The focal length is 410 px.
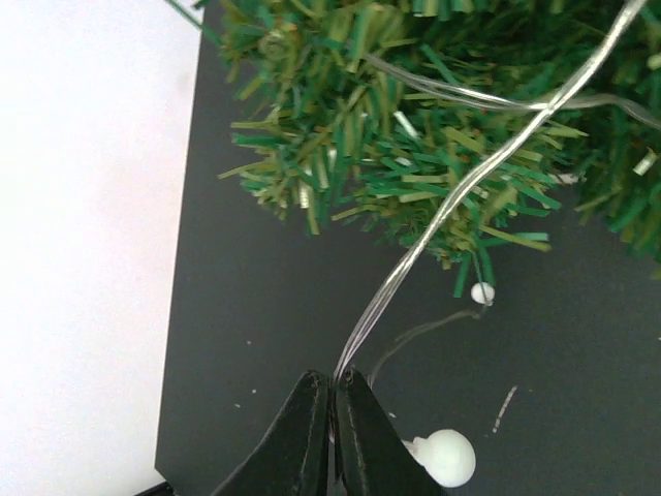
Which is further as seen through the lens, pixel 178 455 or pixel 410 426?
pixel 178 455

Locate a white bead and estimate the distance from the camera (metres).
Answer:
(482, 295), 0.304 metres

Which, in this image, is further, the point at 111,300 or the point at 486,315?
the point at 111,300

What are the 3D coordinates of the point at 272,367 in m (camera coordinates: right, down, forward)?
(-0.069, 0.134, 0.470)

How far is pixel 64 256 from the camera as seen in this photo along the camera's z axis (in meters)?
0.492

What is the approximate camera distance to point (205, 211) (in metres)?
0.554

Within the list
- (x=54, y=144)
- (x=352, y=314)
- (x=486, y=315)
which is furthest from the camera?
(x=54, y=144)

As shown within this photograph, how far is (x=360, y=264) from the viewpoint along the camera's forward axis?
0.392 m

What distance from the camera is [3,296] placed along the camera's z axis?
45.3 cm

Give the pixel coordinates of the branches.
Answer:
[413,155]

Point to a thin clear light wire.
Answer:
[413, 259]

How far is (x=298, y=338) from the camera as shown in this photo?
17.46 inches

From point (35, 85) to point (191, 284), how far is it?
11.58 inches

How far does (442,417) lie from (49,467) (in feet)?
1.700

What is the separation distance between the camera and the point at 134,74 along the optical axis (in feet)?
1.685

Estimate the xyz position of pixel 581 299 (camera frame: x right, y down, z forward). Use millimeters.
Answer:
(172, 33, 277)

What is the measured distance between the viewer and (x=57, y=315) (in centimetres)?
49.8

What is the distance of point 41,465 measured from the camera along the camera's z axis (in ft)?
1.699

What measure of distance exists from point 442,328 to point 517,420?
3.42 inches

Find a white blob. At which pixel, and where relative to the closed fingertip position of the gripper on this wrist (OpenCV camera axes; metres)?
(451, 459), offset (0.095, 0.133, 0.226)

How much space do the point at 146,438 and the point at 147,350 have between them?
0.481 ft
